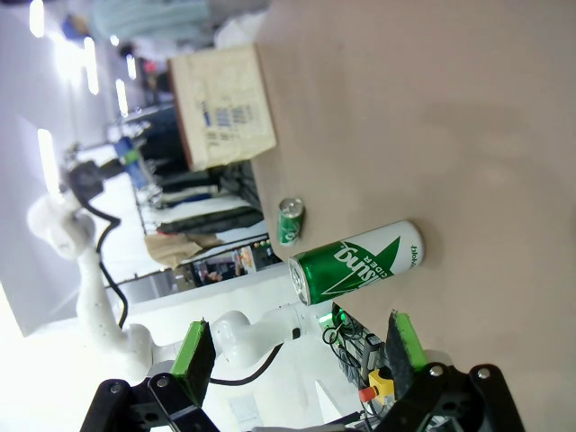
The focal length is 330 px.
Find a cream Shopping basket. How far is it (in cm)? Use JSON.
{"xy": [225, 112], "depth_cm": 68.9}
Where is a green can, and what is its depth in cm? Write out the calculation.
Position in the image: (355, 263)
Edge pixels: (350, 238), (365, 285)
Apparent span = sqrt((365 - 350)^2 + (285 - 238)^2) = 49 px
Actual span: about 4.6 cm
Depth = focal length * actual span / apparent span = 330 * 4.6 / 49 = 31.0 cm
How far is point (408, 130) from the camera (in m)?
0.296
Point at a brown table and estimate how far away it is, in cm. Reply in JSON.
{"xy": [431, 99], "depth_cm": 25.2}
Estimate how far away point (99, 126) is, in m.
3.496
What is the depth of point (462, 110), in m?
0.223
